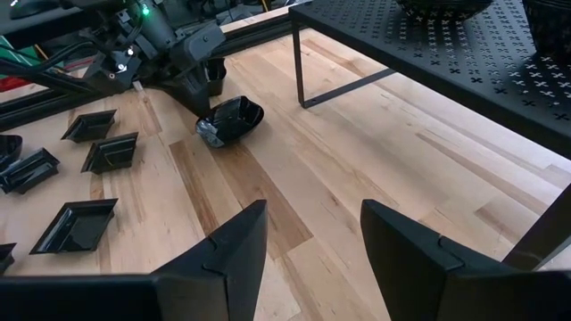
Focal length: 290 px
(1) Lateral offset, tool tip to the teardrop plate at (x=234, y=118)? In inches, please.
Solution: left: 3.3 in
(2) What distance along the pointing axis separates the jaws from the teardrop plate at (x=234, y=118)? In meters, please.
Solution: 0.271 m
